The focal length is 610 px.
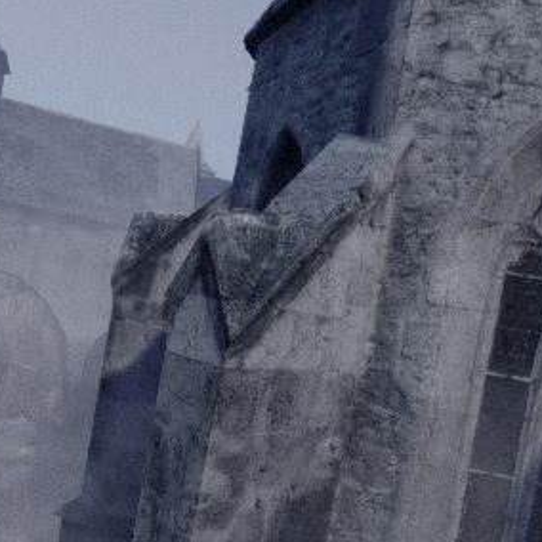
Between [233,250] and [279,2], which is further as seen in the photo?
[279,2]

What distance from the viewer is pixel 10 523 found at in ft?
35.2

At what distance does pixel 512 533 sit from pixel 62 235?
35.2 metres

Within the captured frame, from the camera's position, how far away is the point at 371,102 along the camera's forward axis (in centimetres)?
409

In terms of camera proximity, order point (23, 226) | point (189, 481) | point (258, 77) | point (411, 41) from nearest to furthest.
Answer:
point (189, 481) → point (411, 41) → point (258, 77) → point (23, 226)

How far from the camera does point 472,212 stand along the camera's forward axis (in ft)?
11.9

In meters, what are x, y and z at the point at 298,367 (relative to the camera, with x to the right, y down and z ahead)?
(0.17, 0.56, 3.43)

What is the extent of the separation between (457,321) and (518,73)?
4.87 feet

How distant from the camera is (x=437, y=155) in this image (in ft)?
12.2

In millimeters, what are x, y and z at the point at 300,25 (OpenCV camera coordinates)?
(271, -2043, 5390)

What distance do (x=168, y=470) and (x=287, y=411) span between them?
28.4 inches

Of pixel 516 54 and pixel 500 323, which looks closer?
pixel 516 54

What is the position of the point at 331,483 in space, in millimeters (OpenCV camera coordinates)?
(389, 1363, 3756)

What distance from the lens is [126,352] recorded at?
6465 millimetres

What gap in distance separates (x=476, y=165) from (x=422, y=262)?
64cm

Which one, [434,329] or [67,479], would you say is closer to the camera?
[434,329]

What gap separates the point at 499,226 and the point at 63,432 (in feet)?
50.5

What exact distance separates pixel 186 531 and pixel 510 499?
2.13 metres

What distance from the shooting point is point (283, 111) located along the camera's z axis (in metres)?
5.43

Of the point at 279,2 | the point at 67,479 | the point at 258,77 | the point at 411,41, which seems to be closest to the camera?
the point at 411,41

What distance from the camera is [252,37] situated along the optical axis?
640 cm

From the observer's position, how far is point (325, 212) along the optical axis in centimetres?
351

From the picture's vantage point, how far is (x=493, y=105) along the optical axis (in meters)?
3.61
